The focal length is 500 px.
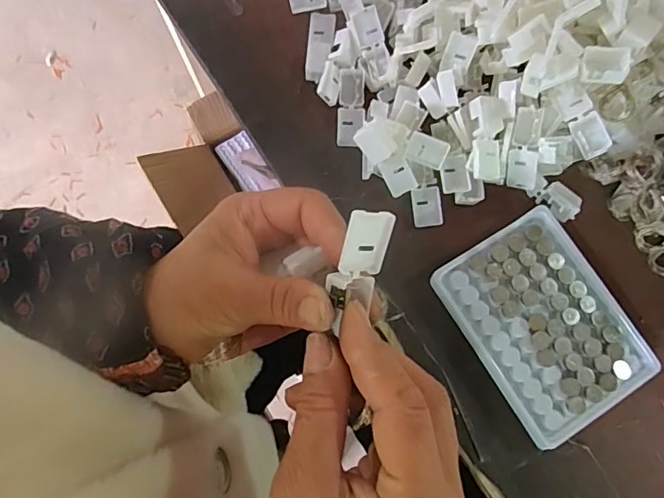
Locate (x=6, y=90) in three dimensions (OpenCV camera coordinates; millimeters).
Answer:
(-741, -360, 1148)

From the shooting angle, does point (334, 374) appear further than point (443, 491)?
Yes

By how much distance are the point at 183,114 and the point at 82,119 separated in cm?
23.3

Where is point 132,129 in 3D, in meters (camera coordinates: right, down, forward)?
(-0.457, -0.275, 1.154)

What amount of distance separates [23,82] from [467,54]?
1158mm

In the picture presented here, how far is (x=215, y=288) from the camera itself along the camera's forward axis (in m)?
0.228

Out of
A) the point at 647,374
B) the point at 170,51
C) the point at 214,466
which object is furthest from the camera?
the point at 170,51

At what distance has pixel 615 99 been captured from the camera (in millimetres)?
320

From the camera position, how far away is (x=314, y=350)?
20.5cm

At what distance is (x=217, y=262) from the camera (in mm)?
234

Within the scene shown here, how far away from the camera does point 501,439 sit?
0.322 m

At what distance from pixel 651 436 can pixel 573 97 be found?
229mm

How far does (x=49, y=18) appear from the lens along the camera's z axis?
1189mm

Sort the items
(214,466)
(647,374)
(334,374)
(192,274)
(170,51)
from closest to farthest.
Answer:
(334,374)
(192,274)
(214,466)
(647,374)
(170,51)

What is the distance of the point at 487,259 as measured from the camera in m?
0.330

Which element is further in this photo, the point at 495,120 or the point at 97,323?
the point at 495,120

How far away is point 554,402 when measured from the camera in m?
0.315

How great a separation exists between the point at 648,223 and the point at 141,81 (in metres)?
1.132

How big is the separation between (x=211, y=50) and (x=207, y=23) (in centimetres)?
2.3

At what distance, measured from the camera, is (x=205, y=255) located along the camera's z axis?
0.238 m

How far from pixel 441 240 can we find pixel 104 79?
1.087 metres

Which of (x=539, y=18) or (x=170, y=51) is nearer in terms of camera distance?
(x=539, y=18)

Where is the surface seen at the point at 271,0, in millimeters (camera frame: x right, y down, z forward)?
(-47, -192, 384)
